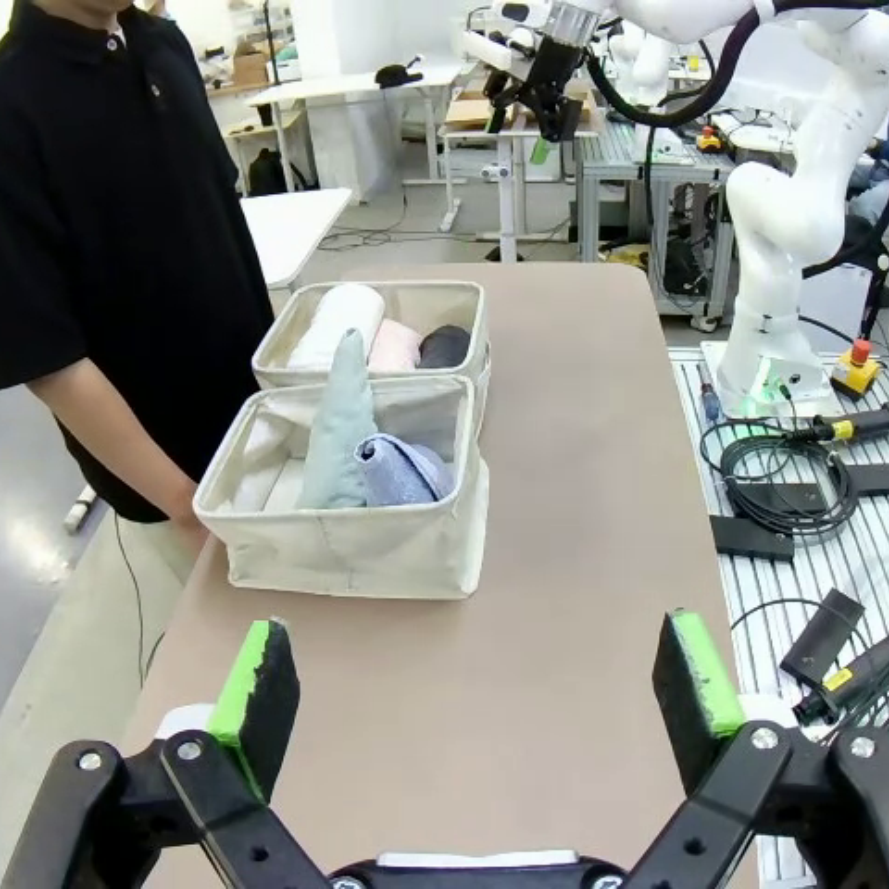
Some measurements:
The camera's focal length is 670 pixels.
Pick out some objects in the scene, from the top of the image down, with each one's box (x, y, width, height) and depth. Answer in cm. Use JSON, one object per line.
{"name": "cardboard box", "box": [233, 43, 37, 44], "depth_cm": 373.9}
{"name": "cardboard box", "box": [444, 98, 75, 32], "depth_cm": 212.0}
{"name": "beige fabric storage basket", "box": [252, 282, 239, 144], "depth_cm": 96.2}
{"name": "white rolled towel", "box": [287, 283, 98, 87], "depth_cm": 91.0}
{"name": "pink rolled cloth", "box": [369, 319, 53, 53], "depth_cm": 91.0}
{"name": "dark gray rolled cloth", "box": [419, 326, 51, 44], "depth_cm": 90.4}
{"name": "beige fabric storage basket", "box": [194, 376, 295, 222], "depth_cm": 79.3}

